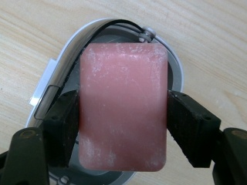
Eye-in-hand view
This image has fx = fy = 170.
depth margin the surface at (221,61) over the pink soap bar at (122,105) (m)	0.085
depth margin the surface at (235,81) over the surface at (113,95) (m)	0.091
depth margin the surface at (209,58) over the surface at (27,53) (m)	0.023
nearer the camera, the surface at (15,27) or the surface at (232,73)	surface at (15,27)
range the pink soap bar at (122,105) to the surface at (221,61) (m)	0.133
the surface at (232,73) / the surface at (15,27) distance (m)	0.210
